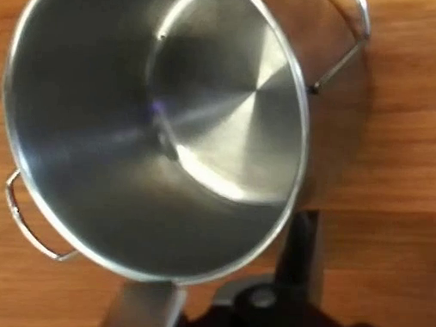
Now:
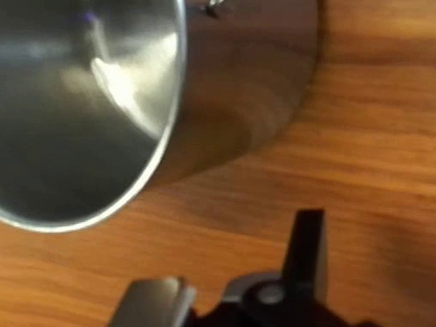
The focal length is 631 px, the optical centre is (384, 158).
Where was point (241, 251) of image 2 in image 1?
hidden
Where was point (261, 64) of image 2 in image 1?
[339, 124]
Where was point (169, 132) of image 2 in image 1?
[294, 197]
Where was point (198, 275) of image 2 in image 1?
hidden
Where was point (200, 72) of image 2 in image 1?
[312, 138]
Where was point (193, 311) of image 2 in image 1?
on the gripper
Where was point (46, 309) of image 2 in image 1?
out of view
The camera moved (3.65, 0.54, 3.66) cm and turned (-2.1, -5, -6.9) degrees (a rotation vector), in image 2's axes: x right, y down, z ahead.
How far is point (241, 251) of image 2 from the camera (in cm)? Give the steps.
Match in image 1: hidden, so can't triangulate
Estimated depth: about 22.1 cm
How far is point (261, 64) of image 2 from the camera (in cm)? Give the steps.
Match in image 1: (339, 124)
Lens distortion: small
Without the rotation = (339, 124) rotated by (2.1, 5, 6.9) degrees = (400, 99)
Disparity in x = 400 - 261 = 139 px
Pixels from centre = 400 - 384 = 16 px
Depth = (focal length * move right - pixels from centre * move ahead) / disparity = (631 * 3.65 - 16 * 3.66) / 139 = (2303.15 - 58.56) / 139 = 2244.59 / 139 = 16.1 cm
